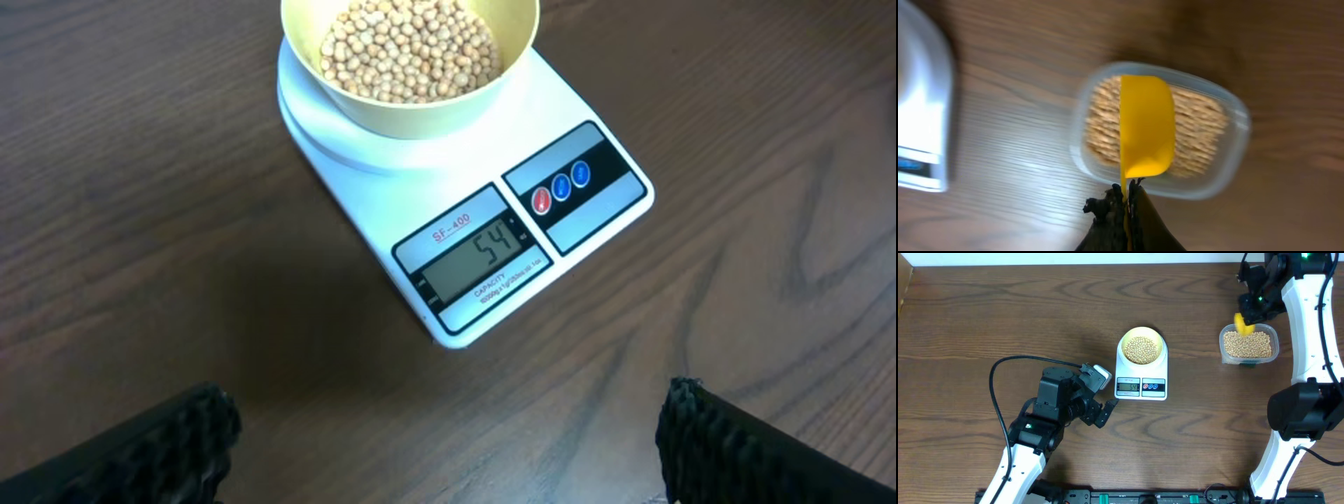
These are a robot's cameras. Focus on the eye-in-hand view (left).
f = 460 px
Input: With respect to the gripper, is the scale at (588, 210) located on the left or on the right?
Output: right
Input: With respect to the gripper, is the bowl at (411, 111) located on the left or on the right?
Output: left
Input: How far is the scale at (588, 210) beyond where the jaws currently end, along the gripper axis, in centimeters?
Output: around 16.4 cm
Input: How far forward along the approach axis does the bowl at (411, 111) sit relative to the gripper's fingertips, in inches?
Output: around 5.4 in
